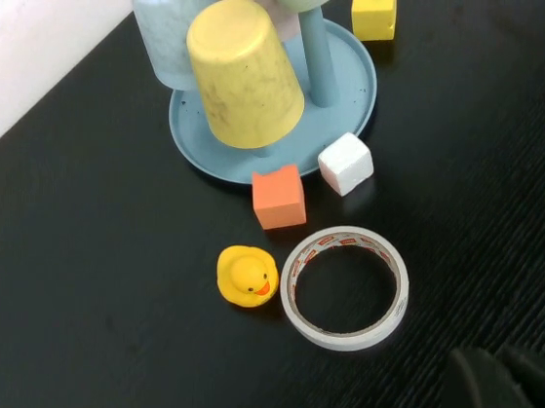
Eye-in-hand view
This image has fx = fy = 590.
The distance of the tape roll seen at (345, 236) from the yellow tapered cup seen at (253, 94) is about 5.1 inches.
The physical width of the white cube comes out to 1.7 inches.
Of the pair the tape roll and the round light-blue plastic cup stand seen at (322, 126), the one farther out is the round light-blue plastic cup stand.
Edge to edge, the orange block spans 1.6 inches.
Width-wise, the tape roll comes in at 3.7 inches.
